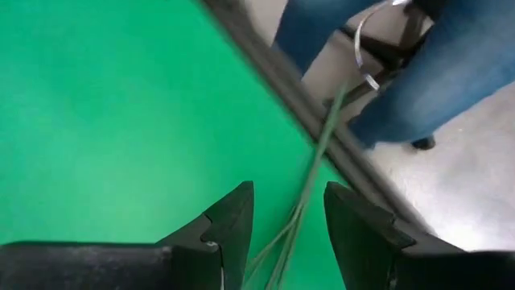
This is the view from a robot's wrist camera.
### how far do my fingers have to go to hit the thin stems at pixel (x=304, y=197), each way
0.018 m to the right, then 0.030 m down, then 0.047 m forward

